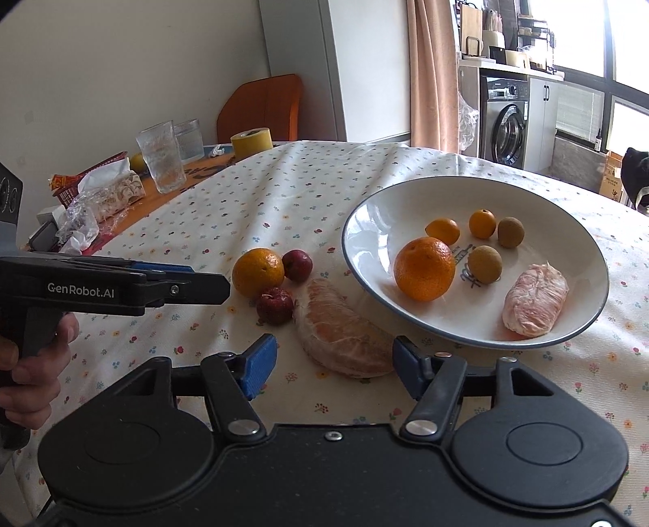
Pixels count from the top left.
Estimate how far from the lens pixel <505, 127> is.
Maybe 142.6 centimeters.
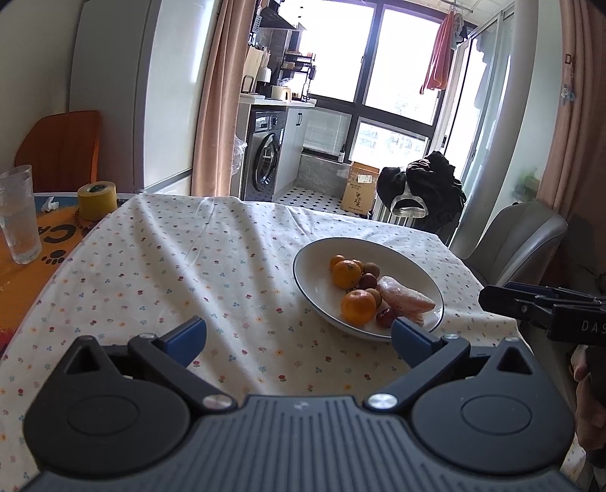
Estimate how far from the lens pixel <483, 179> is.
Maybe 113.8 centimeters.
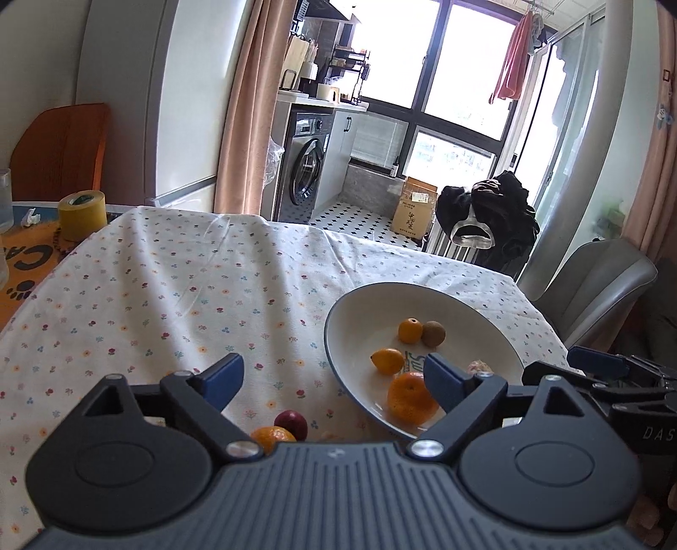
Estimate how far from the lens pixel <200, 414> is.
Maybe 7.0 centimeters.
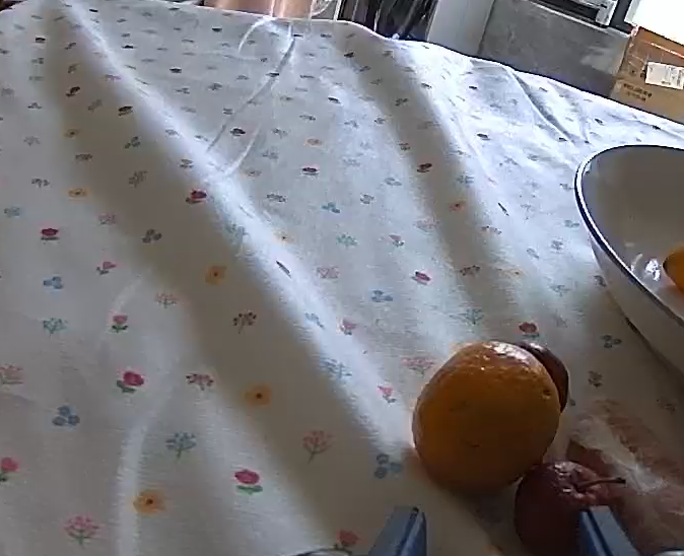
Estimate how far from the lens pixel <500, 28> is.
Maybe 274.9 centimeters.
